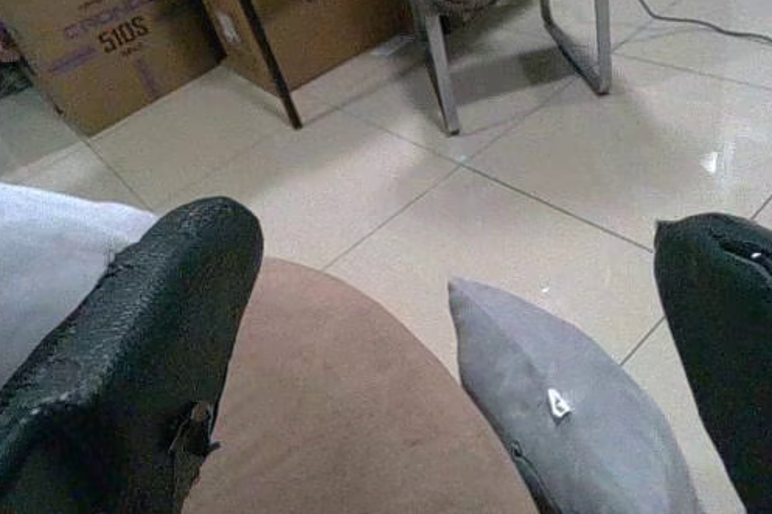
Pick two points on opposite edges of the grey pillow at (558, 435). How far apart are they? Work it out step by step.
True size ≈ 12.8 cm
Edges: (513, 462), (641, 388)
Apparent size = √((641 − 513)² + (462 − 388)²) = 148 px
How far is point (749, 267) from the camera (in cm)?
7.9
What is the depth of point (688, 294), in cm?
9.3
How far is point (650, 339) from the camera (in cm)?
93.4
